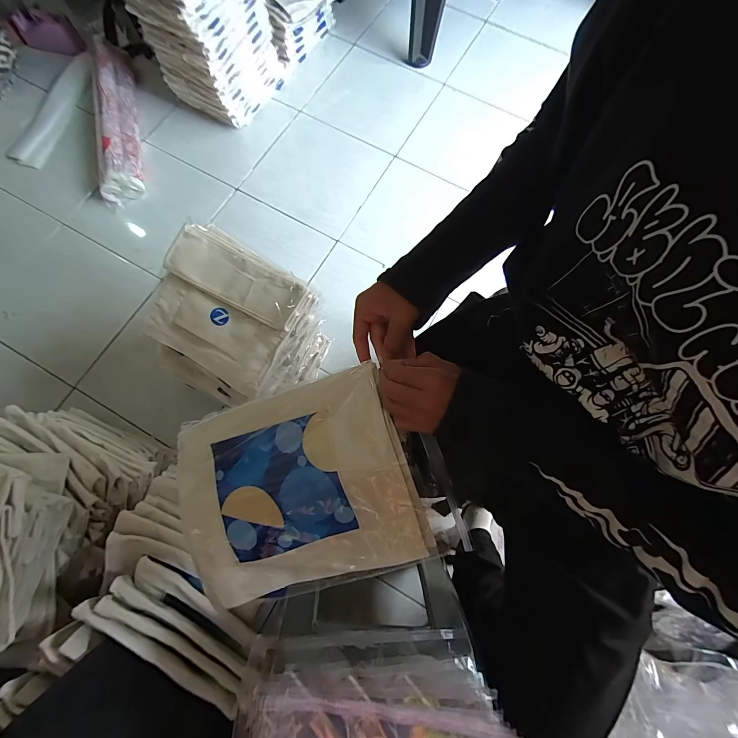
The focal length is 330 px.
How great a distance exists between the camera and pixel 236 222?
1075 millimetres

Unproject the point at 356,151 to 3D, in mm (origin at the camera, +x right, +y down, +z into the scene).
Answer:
(-44, -786, 1208)

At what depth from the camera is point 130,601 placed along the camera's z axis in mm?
527

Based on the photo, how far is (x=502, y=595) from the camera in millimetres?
564

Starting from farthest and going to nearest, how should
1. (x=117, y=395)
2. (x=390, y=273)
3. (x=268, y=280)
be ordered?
1. (x=117, y=395)
2. (x=268, y=280)
3. (x=390, y=273)

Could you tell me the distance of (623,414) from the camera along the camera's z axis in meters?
0.273

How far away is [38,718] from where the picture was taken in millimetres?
436

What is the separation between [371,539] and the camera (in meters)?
0.401

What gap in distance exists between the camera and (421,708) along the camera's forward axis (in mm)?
380

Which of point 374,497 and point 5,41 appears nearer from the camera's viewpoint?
point 374,497

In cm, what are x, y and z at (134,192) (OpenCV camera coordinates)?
(-77.1, -57.9, 110.0)

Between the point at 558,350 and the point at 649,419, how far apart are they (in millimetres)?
86

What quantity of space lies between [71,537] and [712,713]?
3.386 ft

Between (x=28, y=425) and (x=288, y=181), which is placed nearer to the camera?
(x=28, y=425)

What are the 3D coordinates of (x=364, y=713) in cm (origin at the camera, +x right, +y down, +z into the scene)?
(-0.5, 38.5, 37.4)

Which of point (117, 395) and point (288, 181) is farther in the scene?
point (288, 181)

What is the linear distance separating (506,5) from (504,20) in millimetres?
107

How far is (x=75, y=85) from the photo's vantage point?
1161mm

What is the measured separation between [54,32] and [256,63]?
81.6 centimetres

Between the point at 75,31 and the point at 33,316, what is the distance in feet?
3.623

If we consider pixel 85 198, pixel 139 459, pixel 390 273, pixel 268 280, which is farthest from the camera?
pixel 85 198

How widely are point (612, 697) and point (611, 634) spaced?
0.240 feet

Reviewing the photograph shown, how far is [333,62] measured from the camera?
1.304 m
